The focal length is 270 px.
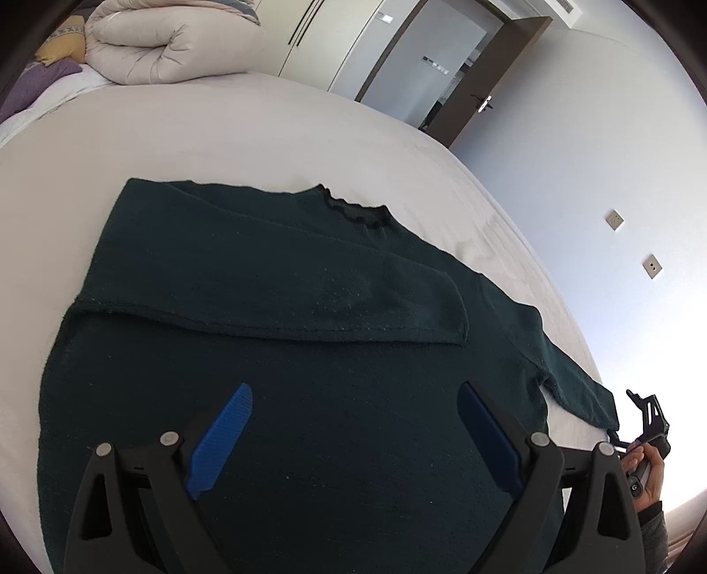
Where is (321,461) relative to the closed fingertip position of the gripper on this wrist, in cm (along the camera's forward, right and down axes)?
(1.5, -1.9, 6.0)

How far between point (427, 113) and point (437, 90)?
396 mm

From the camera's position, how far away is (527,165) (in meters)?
1.285

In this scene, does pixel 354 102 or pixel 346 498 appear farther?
pixel 354 102

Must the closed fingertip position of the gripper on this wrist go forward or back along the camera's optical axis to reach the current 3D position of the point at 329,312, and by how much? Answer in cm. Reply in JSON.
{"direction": "forward", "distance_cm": 8.1}

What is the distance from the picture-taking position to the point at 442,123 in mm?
1798

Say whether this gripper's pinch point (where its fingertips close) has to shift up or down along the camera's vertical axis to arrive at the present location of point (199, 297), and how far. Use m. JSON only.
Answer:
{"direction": "up", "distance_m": 0.040}

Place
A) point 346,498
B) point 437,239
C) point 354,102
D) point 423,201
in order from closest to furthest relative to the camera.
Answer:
point 346,498 → point 437,239 → point 423,201 → point 354,102

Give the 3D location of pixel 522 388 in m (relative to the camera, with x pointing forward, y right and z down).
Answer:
(0.273, 0.206, 0.101)

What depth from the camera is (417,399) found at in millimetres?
203

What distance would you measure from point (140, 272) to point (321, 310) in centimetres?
14.6

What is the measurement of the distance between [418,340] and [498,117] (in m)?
2.104

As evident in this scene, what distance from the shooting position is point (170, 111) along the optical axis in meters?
0.320

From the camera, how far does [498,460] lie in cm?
6.9

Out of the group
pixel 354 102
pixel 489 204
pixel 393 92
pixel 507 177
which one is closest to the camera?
pixel 489 204

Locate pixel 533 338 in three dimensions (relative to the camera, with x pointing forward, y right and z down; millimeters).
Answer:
(338, 266, 49)

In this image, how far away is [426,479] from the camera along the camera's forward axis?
0.540 ft

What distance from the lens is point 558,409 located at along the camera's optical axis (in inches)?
11.84

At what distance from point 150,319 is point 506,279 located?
49.0 centimetres

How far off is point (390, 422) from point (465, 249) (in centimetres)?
32.7

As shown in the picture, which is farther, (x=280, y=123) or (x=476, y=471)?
(x=280, y=123)

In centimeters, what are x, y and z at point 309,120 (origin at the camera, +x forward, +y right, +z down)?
(51.1, -10.1, -42.3)

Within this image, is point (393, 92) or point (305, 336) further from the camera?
point (393, 92)

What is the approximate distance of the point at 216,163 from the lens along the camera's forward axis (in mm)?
272

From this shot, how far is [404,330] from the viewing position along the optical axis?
9.28 inches

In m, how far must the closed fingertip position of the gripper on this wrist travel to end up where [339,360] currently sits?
0.062

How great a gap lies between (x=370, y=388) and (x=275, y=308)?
0.089 meters
